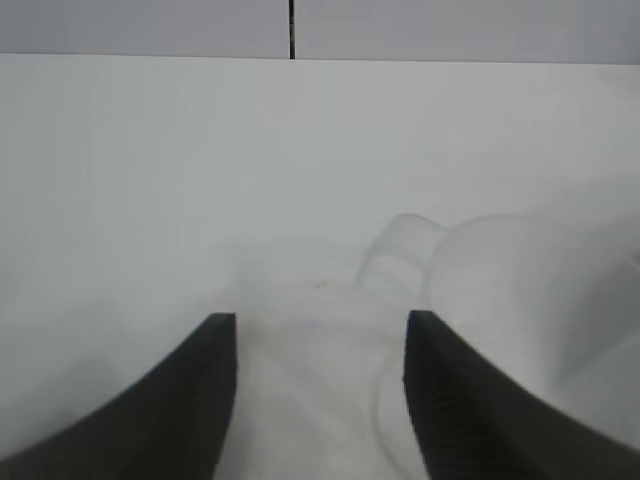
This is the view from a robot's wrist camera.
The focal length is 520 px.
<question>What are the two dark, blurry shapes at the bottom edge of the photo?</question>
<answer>The gripper's fingers</answer>
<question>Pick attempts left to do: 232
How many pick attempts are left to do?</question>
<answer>232 pick attempts</answer>
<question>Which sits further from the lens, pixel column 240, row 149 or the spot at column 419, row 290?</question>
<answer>pixel column 240, row 149</answer>
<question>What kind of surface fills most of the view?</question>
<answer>A plain, pale flat surface</answer>
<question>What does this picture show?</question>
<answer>A hazy close view shows two dark gripper fingers in front of pale, rounded, curved shapes on a light surface.</answer>
